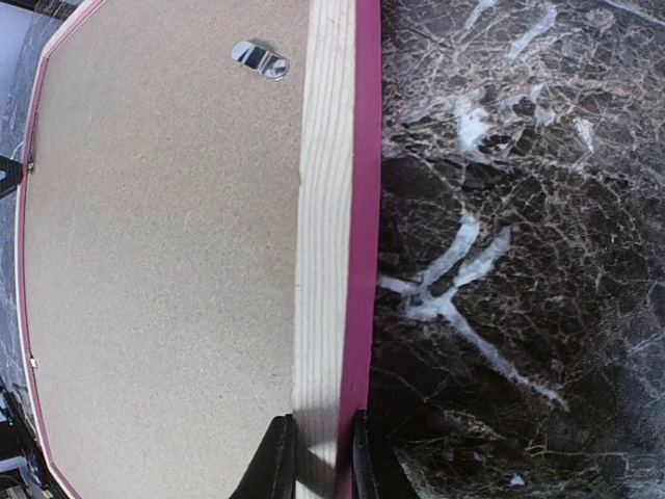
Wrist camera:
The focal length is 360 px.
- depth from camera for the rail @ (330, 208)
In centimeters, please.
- Approximately 8.2 centimeters.
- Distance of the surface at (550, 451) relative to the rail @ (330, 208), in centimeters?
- They're about 8.8 centimeters apart.
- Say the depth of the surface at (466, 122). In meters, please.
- I'd estimate 0.085 meters.
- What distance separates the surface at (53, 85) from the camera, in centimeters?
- Roughly 22.6 centimeters.
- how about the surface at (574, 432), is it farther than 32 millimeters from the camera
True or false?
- true
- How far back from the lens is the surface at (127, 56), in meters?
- It's roughly 0.156 meters from the lens.
